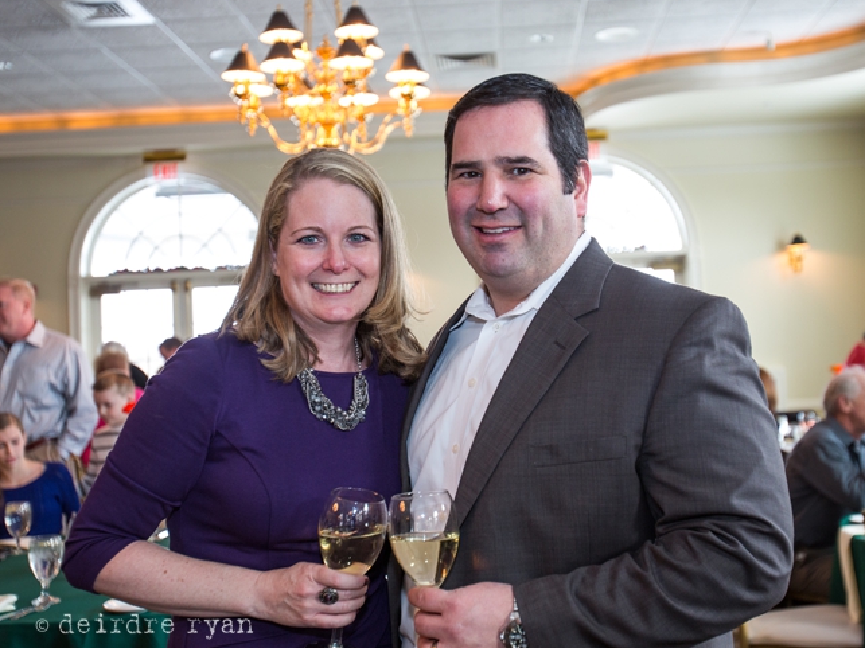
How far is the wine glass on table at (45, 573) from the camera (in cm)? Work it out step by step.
Endpoints: (46, 535), (46, 609)
True size ≈ 20.7 cm
Size in pixels = 609 - 535 = 74 px
Focal length ≈ 960 px
Distance = focal length × true size / size in pixels = 960 × 20.7 / 74 = 268.5 cm
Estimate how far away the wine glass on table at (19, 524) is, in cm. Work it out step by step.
Endpoints: (17, 501), (17, 553)
True size ≈ 18.2 cm
Size in pixels = 553 - 501 = 52 px
Distance = focal length × true size / size in pixels = 960 × 18.2 / 52 = 336.0 cm
